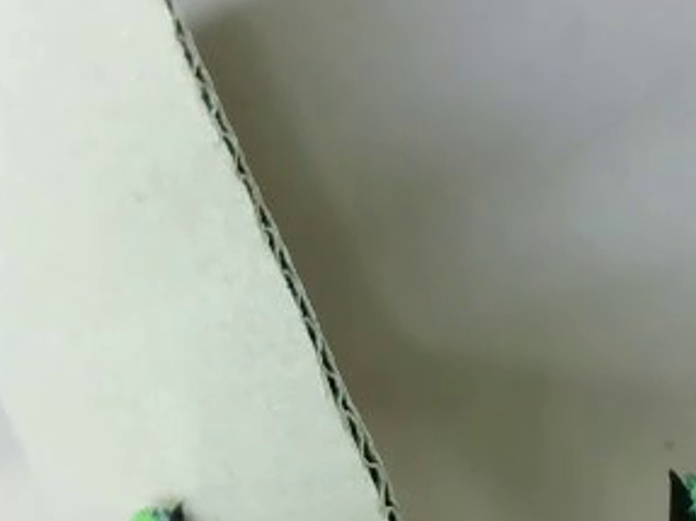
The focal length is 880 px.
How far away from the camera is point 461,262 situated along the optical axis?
0.895 ft

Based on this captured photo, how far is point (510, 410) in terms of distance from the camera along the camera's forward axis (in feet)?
0.896

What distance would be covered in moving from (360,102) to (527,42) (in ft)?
0.183

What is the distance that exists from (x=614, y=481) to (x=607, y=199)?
90 mm

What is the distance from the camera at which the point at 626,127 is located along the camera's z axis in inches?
10.26

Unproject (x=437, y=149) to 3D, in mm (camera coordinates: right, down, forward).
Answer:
(28, -35, 272)

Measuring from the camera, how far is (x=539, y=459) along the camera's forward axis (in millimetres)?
272

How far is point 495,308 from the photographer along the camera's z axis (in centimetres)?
27.2

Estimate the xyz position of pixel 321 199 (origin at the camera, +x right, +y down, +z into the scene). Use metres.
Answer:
(-0.009, -0.019, 0.280)

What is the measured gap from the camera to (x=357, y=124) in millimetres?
276

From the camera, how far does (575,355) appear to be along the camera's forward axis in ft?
0.880

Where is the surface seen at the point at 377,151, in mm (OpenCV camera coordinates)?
(9, -34, 275)

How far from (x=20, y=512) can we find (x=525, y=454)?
0.184 meters

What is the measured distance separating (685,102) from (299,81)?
0.121 meters

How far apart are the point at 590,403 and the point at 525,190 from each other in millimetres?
70

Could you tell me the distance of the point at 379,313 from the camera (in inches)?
10.98

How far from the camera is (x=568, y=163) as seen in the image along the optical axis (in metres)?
0.265
